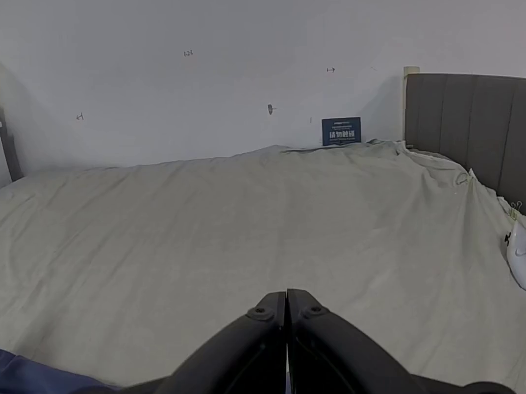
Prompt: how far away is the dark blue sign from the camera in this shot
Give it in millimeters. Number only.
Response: 1232

